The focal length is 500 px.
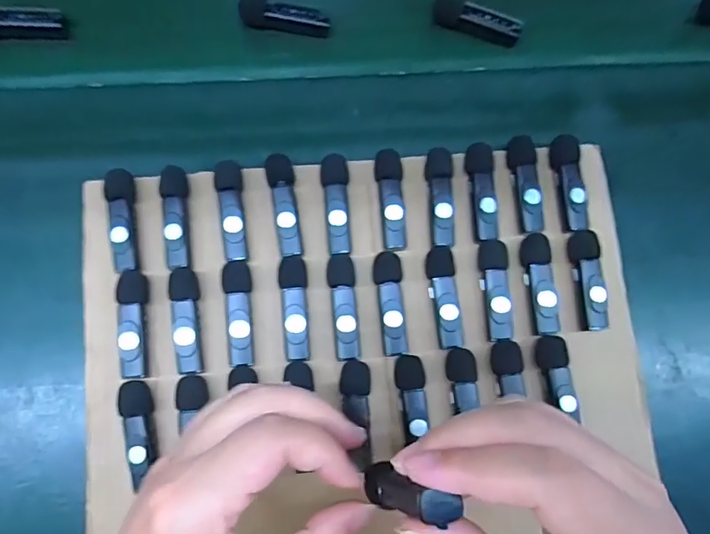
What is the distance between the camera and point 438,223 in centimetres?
32.9

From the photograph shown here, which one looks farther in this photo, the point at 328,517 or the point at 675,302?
the point at 675,302

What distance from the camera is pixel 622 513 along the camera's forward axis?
5.55 inches

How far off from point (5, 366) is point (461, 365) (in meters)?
0.29

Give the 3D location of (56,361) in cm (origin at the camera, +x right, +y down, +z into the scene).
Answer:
(-18.9, 6.0, 30.0)

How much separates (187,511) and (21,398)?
0.676 ft

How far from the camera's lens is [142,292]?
0.30 meters

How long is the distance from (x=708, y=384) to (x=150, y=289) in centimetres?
36.8

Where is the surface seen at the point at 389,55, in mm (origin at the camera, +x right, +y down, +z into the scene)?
(24, -151, 381)

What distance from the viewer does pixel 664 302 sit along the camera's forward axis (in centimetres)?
33.8

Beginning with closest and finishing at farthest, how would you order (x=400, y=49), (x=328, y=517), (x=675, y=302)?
1. (x=328, y=517)
2. (x=675, y=302)
3. (x=400, y=49)

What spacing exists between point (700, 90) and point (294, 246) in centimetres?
31.5

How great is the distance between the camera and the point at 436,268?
32.3 cm

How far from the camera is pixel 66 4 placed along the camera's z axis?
51.2cm

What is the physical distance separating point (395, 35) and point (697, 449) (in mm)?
354

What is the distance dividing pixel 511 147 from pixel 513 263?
0.08 metres

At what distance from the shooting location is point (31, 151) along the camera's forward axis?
0.34 metres

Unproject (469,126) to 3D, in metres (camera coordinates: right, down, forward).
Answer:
(0.077, -0.094, 0.356)

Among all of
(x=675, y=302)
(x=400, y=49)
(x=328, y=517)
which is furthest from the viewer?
(x=400, y=49)

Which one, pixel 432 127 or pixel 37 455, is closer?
pixel 37 455

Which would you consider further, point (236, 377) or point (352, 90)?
point (352, 90)

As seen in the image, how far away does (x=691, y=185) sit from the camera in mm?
376

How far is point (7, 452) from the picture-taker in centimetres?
28.2
